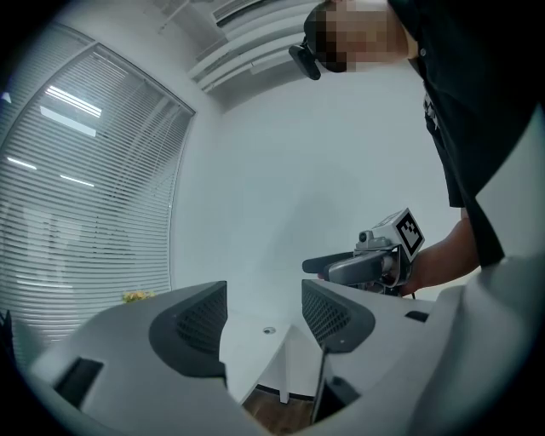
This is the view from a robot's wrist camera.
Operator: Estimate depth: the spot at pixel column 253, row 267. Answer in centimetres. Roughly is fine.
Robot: 78 cm
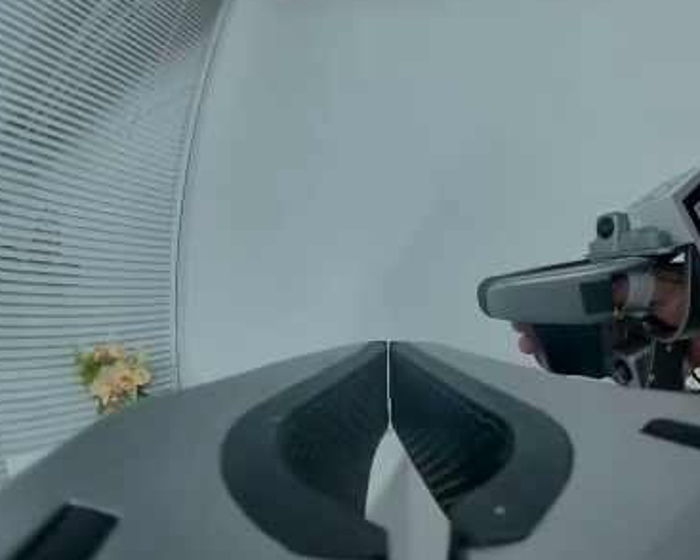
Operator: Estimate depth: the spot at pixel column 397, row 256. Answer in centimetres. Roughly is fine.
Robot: 84 cm
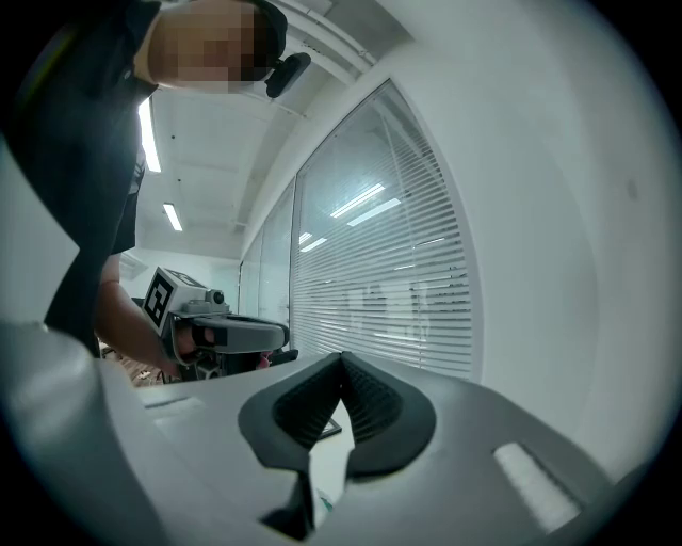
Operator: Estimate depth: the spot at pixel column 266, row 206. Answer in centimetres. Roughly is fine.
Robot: 221 cm
